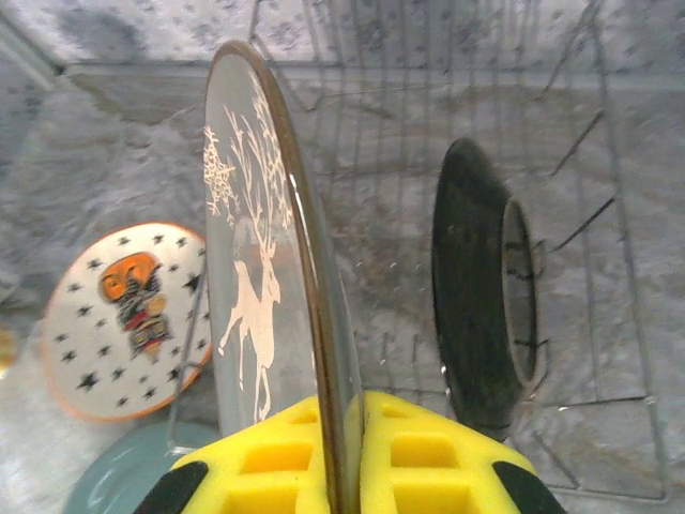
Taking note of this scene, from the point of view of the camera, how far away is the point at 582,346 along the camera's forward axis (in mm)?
380

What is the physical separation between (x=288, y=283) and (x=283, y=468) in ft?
0.211

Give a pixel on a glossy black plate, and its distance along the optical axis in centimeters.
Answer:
[476,321], 21.7 centimeters

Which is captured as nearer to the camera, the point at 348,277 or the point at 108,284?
the point at 348,277

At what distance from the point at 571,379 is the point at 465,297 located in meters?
0.227

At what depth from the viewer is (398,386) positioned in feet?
1.306

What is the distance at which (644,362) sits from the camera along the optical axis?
0.366m

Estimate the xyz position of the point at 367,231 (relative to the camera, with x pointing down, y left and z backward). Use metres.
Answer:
(-0.028, -0.026, -0.460)

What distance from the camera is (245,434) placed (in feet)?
0.239

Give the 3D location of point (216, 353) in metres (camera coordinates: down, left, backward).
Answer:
(0.056, 0.074, -0.241)

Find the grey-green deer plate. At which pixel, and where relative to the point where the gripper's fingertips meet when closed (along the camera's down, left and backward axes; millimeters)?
(250, 257), offset (-35, 39, -76)

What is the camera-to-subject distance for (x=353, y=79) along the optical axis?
541 millimetres

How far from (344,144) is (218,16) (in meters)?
0.235

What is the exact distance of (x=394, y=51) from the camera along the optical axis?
527 mm

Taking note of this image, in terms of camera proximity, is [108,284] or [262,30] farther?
[262,30]

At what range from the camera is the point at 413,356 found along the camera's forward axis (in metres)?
0.405

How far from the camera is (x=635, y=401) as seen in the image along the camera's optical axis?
357 mm

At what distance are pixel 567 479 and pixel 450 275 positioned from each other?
10.01 inches

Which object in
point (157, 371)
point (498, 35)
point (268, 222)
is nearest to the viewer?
point (268, 222)
